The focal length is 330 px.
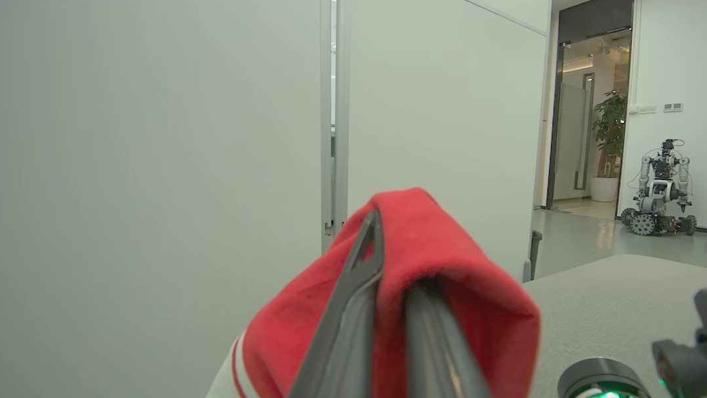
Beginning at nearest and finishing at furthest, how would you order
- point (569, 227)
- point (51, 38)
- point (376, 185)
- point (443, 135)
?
point (51, 38)
point (376, 185)
point (443, 135)
point (569, 227)

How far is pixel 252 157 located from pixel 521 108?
3.684 feet

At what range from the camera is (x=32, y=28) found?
577 millimetres

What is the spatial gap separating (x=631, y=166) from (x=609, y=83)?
1.265 m

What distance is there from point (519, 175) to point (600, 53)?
4.341 meters

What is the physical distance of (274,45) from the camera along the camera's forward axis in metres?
0.797

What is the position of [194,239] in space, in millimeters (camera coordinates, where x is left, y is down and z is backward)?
(358, 92, -753)

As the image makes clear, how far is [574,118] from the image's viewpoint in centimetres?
436.1

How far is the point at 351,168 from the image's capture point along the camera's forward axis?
93.8 centimetres

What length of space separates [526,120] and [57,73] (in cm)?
148.6

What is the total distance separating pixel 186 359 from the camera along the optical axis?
768mm

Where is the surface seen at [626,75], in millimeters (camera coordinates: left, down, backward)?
(-3573, -1636, -3869)

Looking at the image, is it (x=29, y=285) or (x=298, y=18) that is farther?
(x=298, y=18)

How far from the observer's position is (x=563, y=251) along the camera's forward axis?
260.5cm

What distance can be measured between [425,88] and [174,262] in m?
0.864

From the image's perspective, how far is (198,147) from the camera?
738mm

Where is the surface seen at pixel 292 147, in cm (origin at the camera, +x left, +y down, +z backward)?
(15.4, -13.4, -84.6)

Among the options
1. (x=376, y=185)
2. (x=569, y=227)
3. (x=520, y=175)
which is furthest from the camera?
(x=569, y=227)

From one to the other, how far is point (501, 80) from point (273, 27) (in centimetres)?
89.1

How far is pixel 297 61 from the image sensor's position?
0.829 m

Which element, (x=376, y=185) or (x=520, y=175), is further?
(x=520, y=175)

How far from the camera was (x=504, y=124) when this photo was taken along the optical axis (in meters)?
1.265
